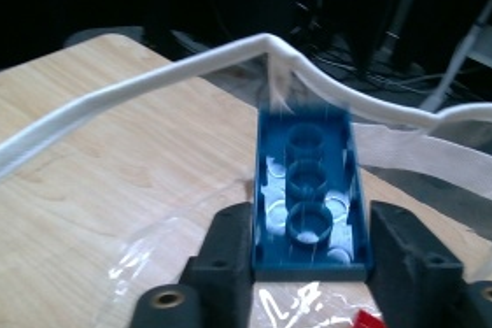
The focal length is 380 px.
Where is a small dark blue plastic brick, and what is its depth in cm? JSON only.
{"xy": [312, 244], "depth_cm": 9.3}
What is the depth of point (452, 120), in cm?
18.9
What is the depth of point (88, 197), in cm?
35.4
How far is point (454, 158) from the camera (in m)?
0.234
